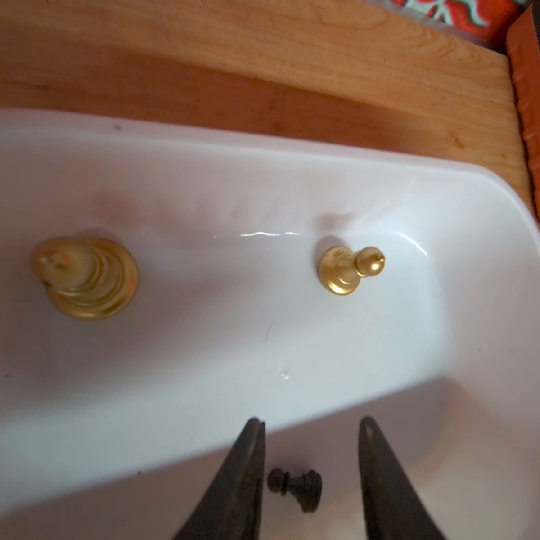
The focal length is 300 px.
[request] you're the gripper. is the small black pawn at (296, 491) less than 1.7in from your fingertips?
[reply] no
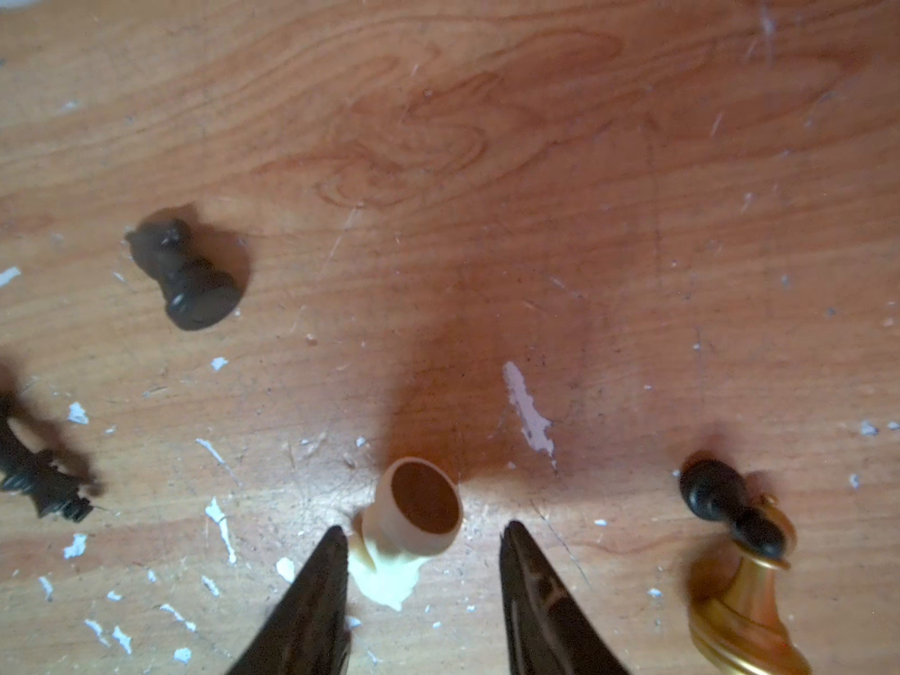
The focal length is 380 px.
[request] you're the gripper. is the black pawn at (719, 496) less than 1in from your fingertips?
[reply] no
